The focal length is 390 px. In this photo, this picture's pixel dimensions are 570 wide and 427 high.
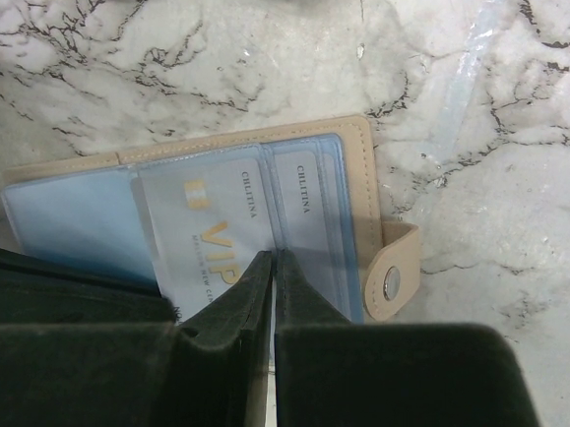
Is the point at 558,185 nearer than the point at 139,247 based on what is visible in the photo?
Yes

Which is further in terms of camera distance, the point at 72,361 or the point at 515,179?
the point at 515,179

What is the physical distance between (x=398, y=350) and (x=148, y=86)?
0.489 ft

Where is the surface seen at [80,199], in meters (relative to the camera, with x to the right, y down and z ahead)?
(-0.086, -0.006, 0.162)

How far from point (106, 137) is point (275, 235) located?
3.26 inches

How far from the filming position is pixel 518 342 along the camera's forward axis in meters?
0.151

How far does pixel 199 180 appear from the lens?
149 millimetres

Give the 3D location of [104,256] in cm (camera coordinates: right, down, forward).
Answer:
(-7.7, 1.8, 16.7)

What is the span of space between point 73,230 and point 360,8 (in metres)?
0.144

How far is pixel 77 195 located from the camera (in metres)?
0.162

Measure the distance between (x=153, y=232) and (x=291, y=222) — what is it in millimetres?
58

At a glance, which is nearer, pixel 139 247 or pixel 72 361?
pixel 72 361

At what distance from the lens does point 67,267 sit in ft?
0.527

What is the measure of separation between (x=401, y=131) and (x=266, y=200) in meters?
0.055

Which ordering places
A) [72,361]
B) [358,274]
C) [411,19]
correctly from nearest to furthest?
[72,361], [411,19], [358,274]

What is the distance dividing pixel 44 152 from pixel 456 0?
0.571ft

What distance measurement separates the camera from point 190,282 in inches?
6.36

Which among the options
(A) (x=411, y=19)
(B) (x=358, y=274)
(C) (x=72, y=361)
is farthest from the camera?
(B) (x=358, y=274)

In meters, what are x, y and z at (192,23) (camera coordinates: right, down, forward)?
(-0.034, -0.070, 0.142)

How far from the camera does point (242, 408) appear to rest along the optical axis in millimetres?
60

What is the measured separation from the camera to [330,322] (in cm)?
8.0

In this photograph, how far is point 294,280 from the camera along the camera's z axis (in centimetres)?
10.8

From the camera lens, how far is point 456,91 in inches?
5.12
